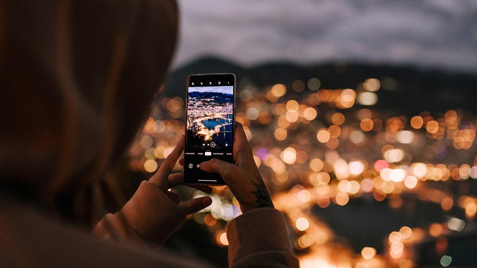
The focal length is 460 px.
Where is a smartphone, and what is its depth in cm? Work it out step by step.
Pixel: (208, 124)
Edges: (201, 184), (214, 74)
Size in the image = √((214 - 201)² + (184 - 74)²) = 111 px
Real size ≈ 15.8 cm
Depth = focal length · real size / size in the image = 460 · 15.8 / 111 = 65.5 cm
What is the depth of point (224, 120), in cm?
65.6
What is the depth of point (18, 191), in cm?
36.3
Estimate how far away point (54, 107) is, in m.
0.358
